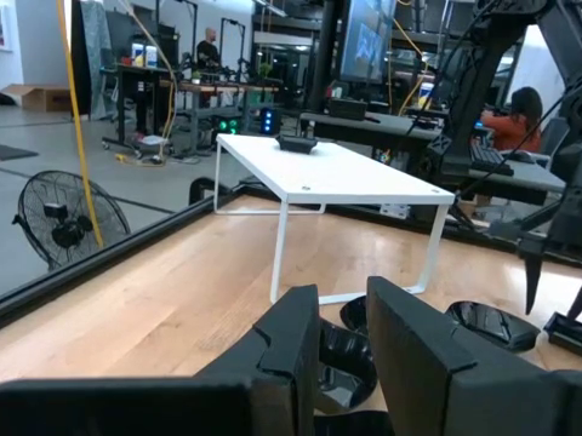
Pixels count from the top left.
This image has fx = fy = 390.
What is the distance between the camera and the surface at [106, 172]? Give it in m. 3.54
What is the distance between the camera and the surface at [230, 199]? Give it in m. 0.77
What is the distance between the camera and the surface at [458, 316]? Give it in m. 0.43
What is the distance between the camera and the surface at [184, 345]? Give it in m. 0.36
